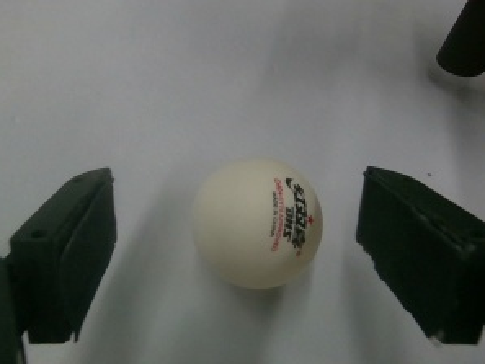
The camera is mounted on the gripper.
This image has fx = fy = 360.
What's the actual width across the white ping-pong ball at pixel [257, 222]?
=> 3.7 cm
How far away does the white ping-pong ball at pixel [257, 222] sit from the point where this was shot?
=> 9.4 cm
